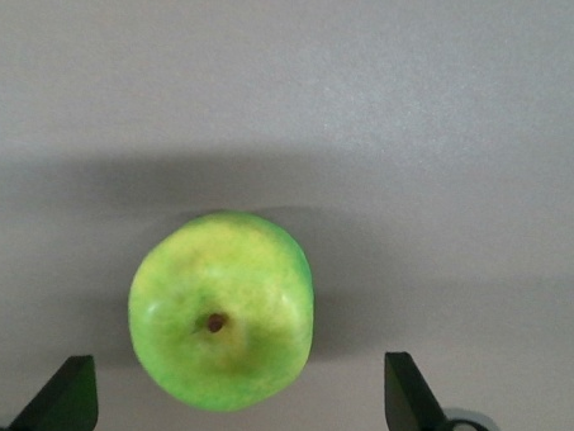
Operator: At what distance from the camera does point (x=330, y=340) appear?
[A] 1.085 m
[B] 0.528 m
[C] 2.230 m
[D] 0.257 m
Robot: D
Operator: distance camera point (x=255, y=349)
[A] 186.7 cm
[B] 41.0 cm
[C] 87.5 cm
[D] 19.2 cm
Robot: D
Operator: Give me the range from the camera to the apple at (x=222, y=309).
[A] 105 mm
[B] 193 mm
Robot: B
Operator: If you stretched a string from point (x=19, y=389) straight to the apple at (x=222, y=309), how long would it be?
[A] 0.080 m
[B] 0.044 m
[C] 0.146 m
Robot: C
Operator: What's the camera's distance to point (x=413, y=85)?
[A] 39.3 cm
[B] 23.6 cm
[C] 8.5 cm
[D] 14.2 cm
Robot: B
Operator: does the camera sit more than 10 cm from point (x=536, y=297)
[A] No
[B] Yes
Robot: B
